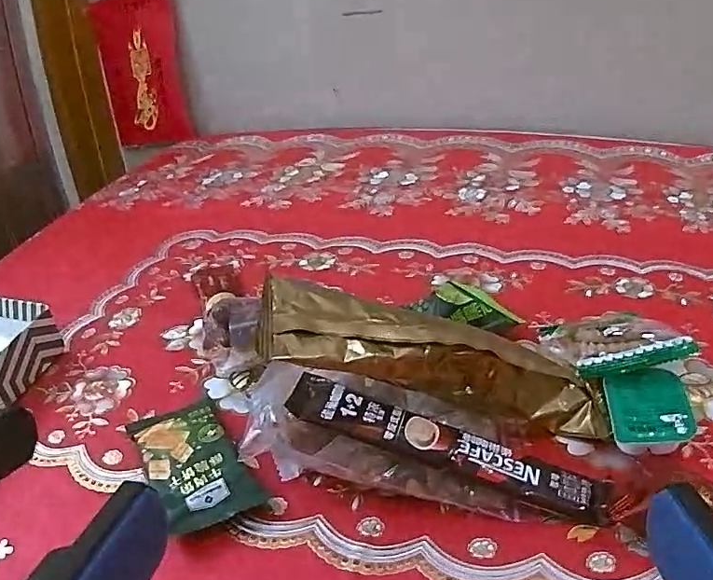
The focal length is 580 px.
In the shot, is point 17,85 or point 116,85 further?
point 116,85

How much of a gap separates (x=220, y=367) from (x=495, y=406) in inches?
6.67

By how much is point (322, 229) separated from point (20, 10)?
2.136 ft

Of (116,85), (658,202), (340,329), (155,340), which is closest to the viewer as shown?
(340,329)

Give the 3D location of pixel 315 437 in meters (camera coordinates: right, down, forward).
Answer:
(-0.018, 0.062, 0.235)

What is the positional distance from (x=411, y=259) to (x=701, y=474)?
0.26m

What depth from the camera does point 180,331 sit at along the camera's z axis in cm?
38.4

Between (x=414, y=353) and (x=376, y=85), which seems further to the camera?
(x=376, y=85)

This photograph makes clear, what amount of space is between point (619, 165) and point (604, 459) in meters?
0.41

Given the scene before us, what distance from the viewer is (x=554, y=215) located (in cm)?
46.7

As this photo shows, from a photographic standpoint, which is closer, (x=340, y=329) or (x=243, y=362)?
(x=340, y=329)

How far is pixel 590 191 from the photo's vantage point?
1.660 ft

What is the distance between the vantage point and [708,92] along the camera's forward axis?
56.0 cm

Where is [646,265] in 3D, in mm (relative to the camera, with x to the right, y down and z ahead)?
(212, -20, 384)

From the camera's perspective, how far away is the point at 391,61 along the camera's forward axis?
0.69 m

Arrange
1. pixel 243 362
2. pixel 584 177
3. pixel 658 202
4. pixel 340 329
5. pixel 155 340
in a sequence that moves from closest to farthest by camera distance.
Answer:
1. pixel 340 329
2. pixel 243 362
3. pixel 155 340
4. pixel 658 202
5. pixel 584 177

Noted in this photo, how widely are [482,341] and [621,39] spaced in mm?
526

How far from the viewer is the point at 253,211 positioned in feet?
1.78

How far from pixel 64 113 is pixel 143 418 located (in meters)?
0.70

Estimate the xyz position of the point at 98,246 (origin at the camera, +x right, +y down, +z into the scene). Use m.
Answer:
(-0.259, -0.045, 0.533)

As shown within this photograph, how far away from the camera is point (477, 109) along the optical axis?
26.85 inches

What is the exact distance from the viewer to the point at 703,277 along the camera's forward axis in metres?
0.36

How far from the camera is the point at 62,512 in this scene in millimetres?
256
